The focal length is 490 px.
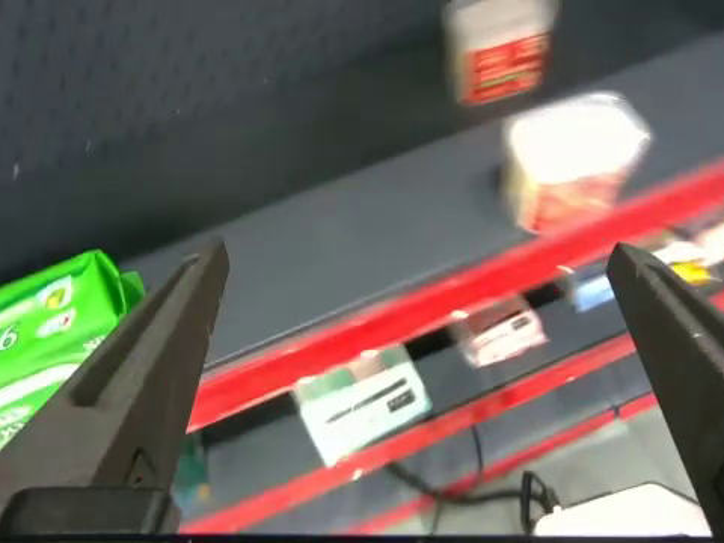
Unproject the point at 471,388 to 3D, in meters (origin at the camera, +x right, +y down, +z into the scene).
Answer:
(0.164, 0.174, 0.734)

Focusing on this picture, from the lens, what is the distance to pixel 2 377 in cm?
30.0

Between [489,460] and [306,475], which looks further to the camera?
[489,460]

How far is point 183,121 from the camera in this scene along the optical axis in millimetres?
519

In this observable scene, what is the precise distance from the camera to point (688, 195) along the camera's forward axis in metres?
0.413

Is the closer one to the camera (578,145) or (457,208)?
(578,145)

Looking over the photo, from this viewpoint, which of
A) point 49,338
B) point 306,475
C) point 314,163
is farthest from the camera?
point 306,475

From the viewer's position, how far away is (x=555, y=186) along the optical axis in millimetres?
344

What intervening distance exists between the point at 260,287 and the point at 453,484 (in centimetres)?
77.0

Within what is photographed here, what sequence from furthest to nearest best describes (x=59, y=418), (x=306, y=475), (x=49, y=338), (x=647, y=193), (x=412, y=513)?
(x=412, y=513) > (x=306, y=475) > (x=647, y=193) > (x=49, y=338) > (x=59, y=418)

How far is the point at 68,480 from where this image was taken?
2.74 inches

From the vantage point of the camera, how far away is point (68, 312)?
31.3 cm

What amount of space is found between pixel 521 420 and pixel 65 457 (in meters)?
1.075

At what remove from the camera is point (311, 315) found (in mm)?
396

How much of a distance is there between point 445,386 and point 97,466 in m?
0.705

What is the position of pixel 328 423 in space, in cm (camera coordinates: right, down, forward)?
(-4.5, 20.7, 68.2)

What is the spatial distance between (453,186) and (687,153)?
19.7cm

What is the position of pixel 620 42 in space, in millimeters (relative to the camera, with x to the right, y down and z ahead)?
(260, -229, 490)

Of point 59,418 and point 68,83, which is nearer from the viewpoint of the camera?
point 59,418

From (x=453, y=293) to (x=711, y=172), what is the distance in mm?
239

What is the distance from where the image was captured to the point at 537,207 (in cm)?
36.6

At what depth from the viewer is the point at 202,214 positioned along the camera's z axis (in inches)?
18.69

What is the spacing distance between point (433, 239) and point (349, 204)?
0.284 feet
